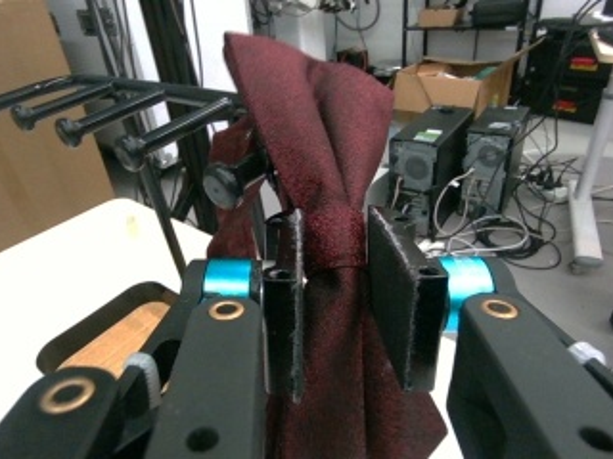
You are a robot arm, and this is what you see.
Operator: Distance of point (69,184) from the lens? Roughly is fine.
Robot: 1.7 m
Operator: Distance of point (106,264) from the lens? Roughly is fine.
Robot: 0.4 m
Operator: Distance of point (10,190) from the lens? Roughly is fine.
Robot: 1.5 m
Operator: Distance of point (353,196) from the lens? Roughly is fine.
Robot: 0.1 m
